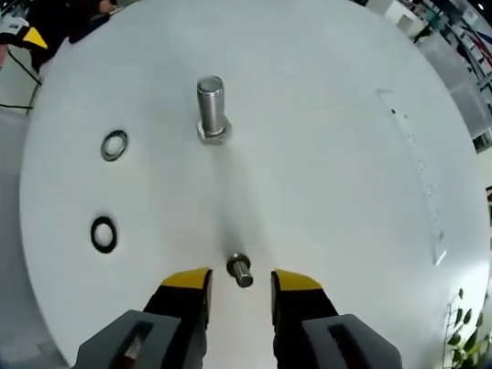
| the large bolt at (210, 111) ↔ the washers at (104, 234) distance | 14.7 centimetres |
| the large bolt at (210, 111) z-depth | 13.4 centimetres |
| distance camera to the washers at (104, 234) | 15.3 centimetres |
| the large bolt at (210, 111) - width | 1.9 centimetres |
